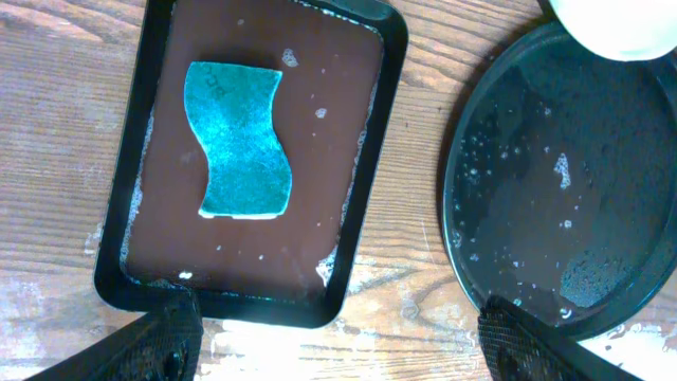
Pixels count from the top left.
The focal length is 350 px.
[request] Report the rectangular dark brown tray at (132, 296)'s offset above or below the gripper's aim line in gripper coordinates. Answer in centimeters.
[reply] 12.0 cm down.
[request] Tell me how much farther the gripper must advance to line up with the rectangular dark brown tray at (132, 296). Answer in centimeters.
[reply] 13.2 cm.
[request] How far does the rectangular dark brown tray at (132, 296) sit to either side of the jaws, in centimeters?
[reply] 16.3 cm to the left.
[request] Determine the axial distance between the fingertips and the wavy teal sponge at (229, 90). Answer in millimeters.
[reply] 189 mm.
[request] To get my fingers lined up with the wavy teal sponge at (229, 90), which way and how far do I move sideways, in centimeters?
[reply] 8.3 cm to the left.
